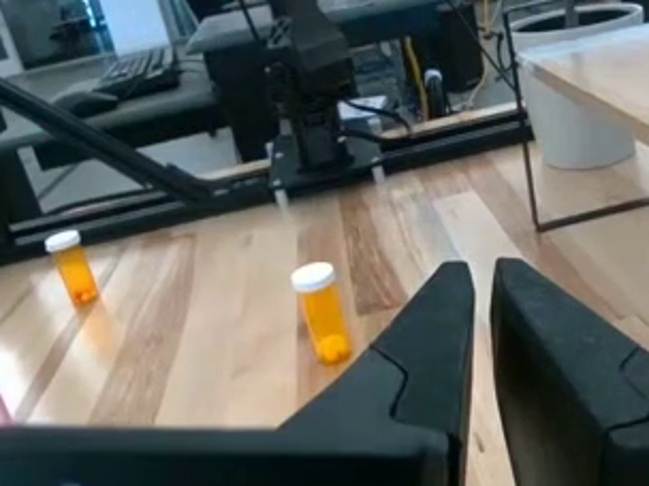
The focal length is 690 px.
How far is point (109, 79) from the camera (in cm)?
124.1
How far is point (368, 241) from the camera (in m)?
0.613
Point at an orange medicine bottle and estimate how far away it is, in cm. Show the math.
Position in the image: (62, 244)
Opposite edges: (59, 232), (83, 303)
Size in pixels = sqrt((83 - 59)**2 + (303 - 232)**2) = 75 px
Real size ~ 6.6 cm
Distance = focal length * real size / size in pixels = 690 * 6.6 / 75 = 60.7 cm
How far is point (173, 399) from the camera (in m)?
0.438
